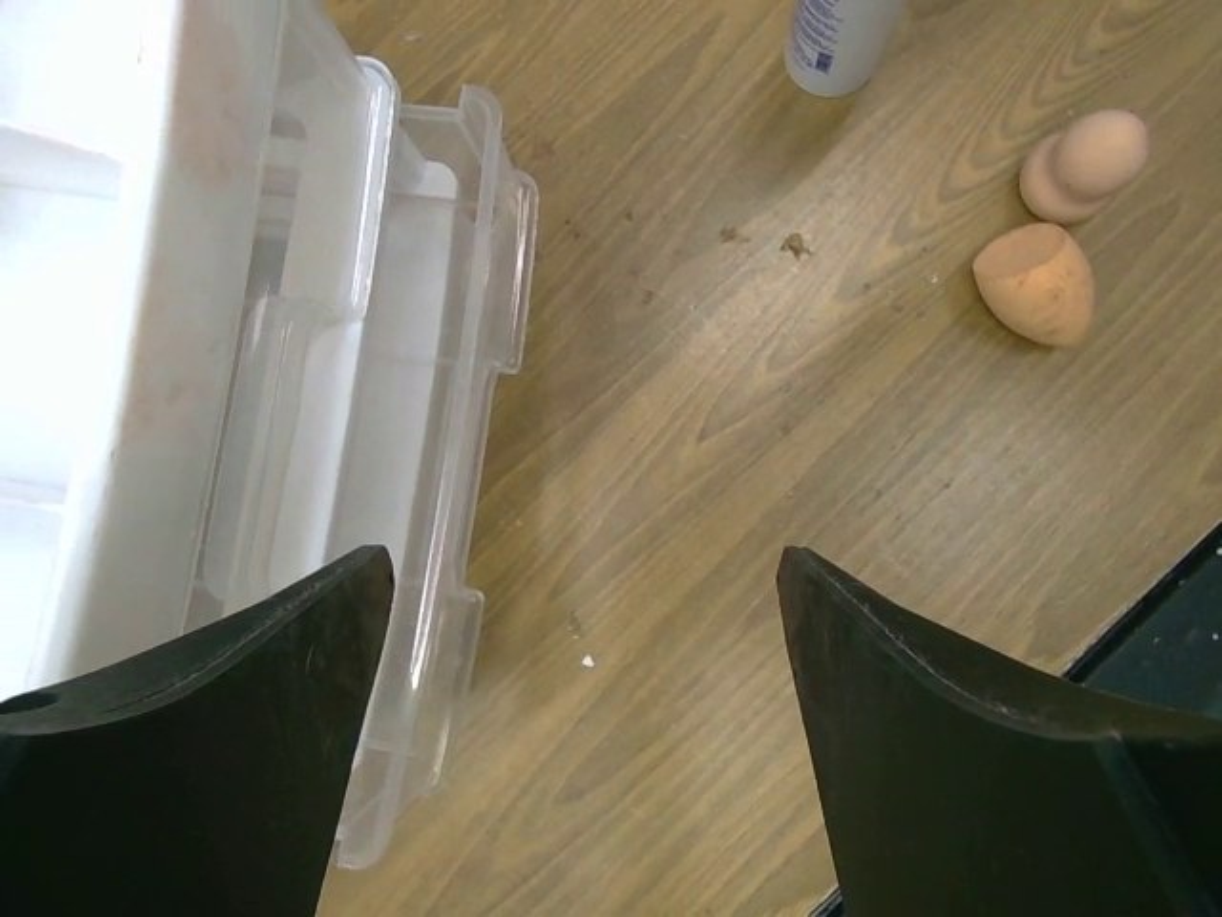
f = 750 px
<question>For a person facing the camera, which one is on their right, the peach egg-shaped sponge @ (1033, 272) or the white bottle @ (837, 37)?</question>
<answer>the white bottle</answer>
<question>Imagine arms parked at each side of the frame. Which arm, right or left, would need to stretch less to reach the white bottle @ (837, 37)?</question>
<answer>right</answer>
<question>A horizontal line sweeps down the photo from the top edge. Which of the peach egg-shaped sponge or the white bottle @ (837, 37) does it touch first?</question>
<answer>the white bottle</answer>
